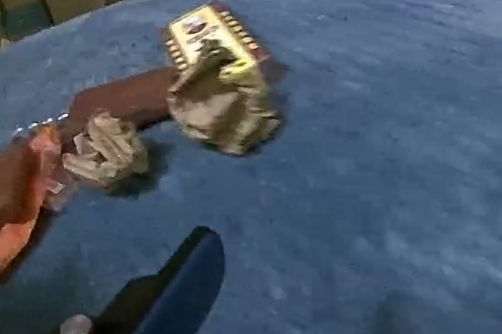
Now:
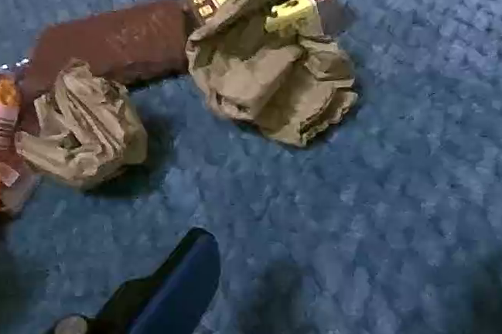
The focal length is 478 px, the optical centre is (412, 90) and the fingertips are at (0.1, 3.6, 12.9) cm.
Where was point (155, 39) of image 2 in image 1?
[155, 94]
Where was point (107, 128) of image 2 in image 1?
[122, 148]
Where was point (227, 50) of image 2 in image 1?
[194, 96]
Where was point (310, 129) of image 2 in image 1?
[245, 143]
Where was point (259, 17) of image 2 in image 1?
[214, 73]
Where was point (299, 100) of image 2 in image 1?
[240, 126]
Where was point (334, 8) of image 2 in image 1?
[272, 65]
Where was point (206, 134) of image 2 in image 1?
[186, 152]
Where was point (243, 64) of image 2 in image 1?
[202, 104]
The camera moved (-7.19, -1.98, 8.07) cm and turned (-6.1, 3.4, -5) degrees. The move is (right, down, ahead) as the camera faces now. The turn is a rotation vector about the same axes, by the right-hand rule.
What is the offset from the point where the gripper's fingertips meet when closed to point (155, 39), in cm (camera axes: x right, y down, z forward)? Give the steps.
In image 1: (155, 94)
Lens distortion: too large to triangulate
Estimated depth ≈ 19.8 cm
Right of the camera ≈ -12.0 cm
Down from the camera ≈ -2.4 cm
From the fingertips = (right, down, depth) - fingertips = (-12.0, -2.4, 19.8) - (0.1, 3.6, 12.9) = (-12.1, -6.0, 6.9) cm
Is that point where the fingertips would close? no
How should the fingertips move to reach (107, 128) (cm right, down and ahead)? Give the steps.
In image 1: (122, 148)
Lens distortion: large, but it mostly cancels out here
Without the rotation = (122, 148) rotated by (6.1, -3.4, 5) degrees = (81, 71)
Disparity in y = 71 - 128 = -57 px
Pixels from centre = 71 - 90 = -19 px
Depth = (focal length × move down - pixels from centre × move ahead) / disparity = (478 × (-1.98) - (-19) × 8.07) / (-57) = (-946.44 - (-153.33)) / (-57) = -793.11 / (-57) = 13.9 cm
Right of the camera ≈ -10.4 cm
Down from the camera ≈ 1.3 cm
From the fingertips = (right, down, depth) - fingertips = (-10.4, 1.3, 13.9) - (0.1, 3.6, 12.9) = (-10.5, -2.3, 1.0) cm
Is that point where the fingertips would close? no
